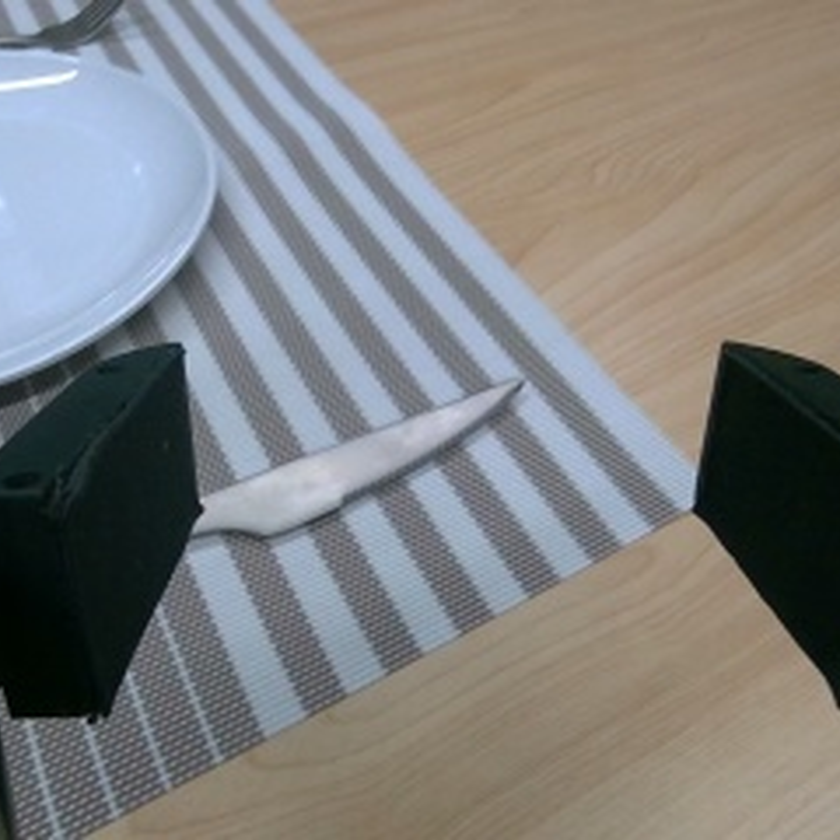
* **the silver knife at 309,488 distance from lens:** 22.5 centimetres.
